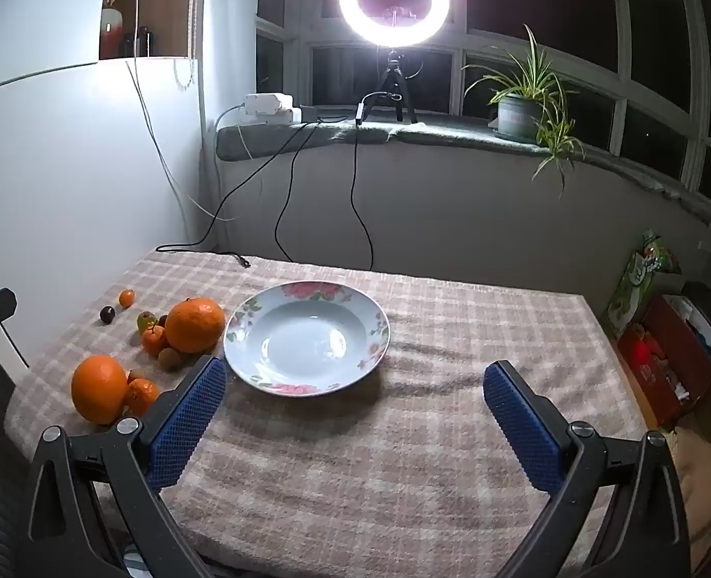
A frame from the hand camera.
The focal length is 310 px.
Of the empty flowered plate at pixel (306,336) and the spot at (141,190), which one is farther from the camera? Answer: spot at (141,190)
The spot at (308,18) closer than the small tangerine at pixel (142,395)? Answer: Nope
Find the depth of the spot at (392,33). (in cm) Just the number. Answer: 55
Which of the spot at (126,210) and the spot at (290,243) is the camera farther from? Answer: spot at (290,243)
